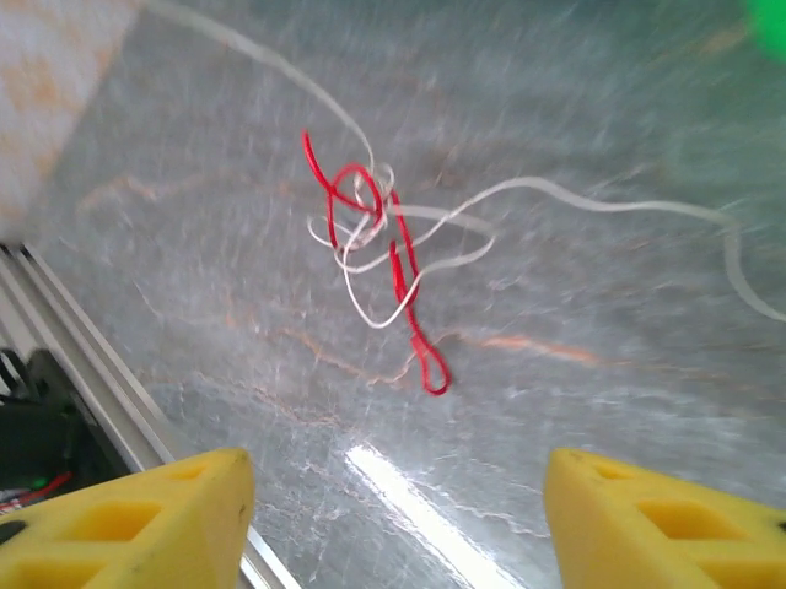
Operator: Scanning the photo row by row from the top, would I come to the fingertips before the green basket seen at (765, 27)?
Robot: No.
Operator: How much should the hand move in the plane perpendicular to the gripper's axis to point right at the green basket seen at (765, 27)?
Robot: That's 164 mm to the right and 85 mm up.
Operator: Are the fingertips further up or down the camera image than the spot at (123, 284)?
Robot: The fingertips are further down in the camera image.
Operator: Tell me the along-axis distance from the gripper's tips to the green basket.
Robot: It's 174 mm.
